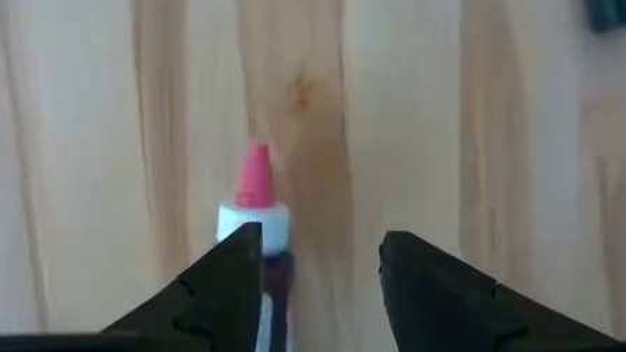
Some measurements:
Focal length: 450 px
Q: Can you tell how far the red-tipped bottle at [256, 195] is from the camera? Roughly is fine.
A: 7 in
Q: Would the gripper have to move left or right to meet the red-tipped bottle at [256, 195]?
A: Left
